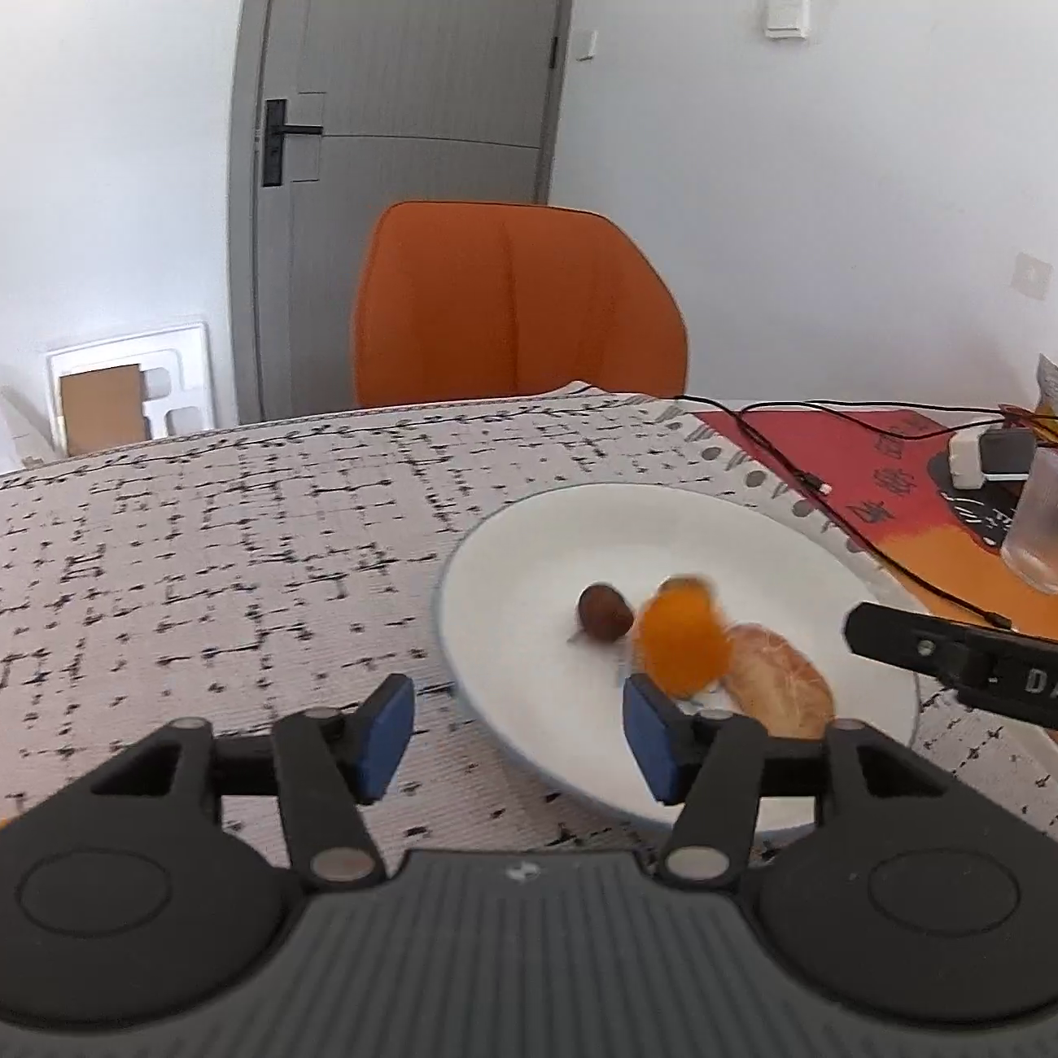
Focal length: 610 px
Prompt: Would pulling the plate @ column 745, row 557 to the right bring it closer to the centre of the photo?
Response: no

Prompt: Which side edge of the image is the peeled fruit @ column 779, row 679 not nearer to than the small brown fruit @ column 603, row 609, left or right?
Response: left

Prompt: If a divider is placed between the peeled fruit @ column 779, row 679 and the small brown fruit @ column 603, row 609, on which side of it in the image does the small brown fruit @ column 603, row 609 end up, right or left?
Response: left

